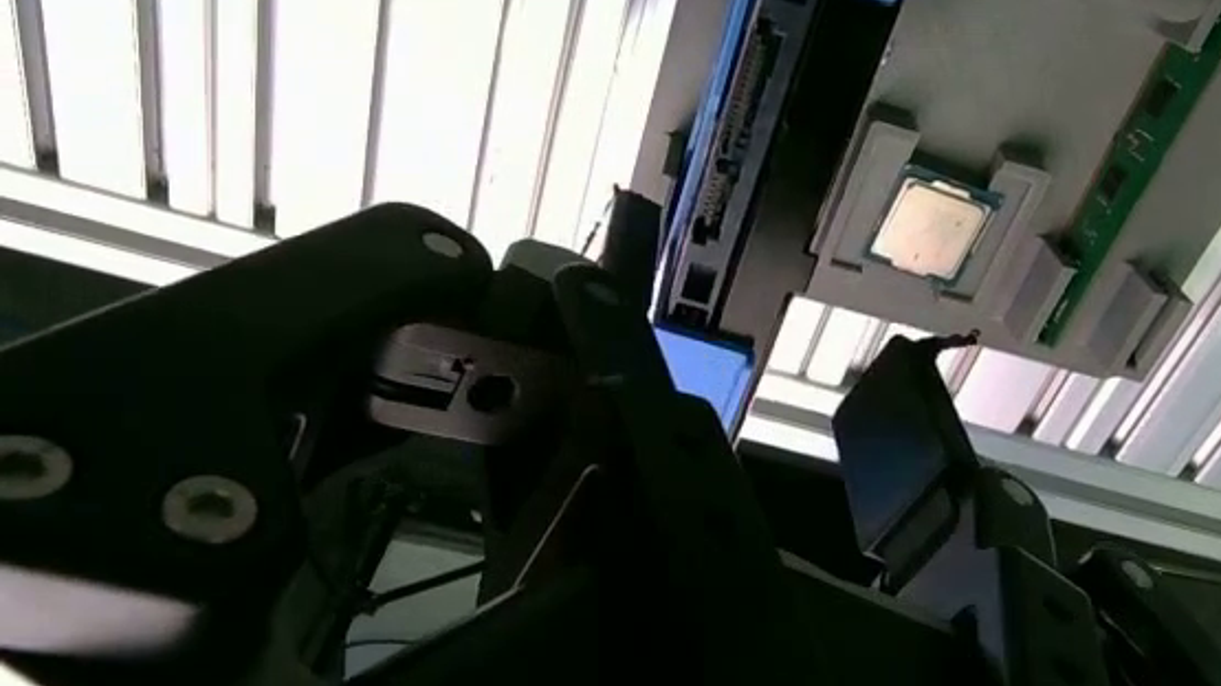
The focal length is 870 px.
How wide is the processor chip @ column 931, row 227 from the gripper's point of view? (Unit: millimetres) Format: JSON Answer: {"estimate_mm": 32}
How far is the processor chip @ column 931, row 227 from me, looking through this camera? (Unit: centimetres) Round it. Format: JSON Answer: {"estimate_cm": 30}
